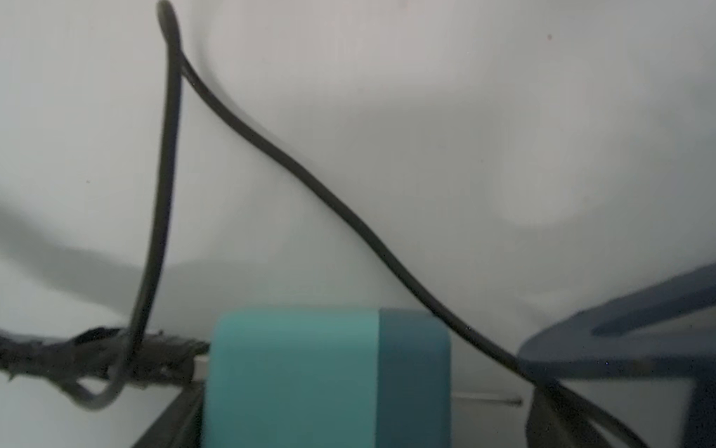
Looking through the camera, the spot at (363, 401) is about 9.4 cm away.
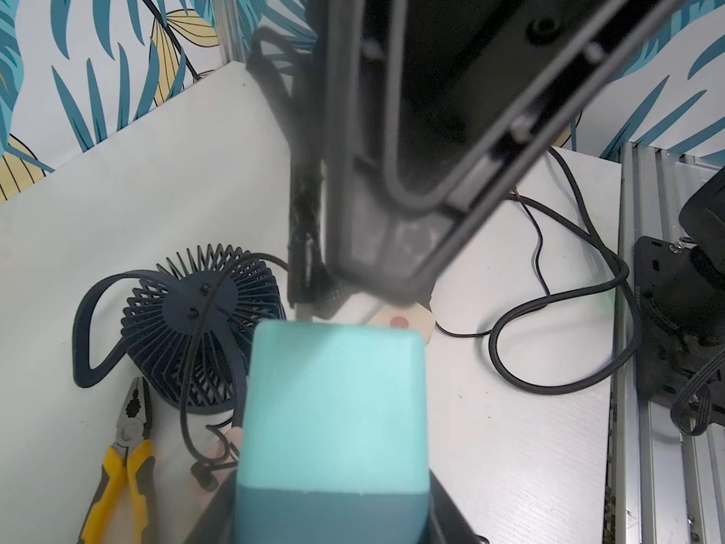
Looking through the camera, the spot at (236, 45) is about 73.1 cm away.
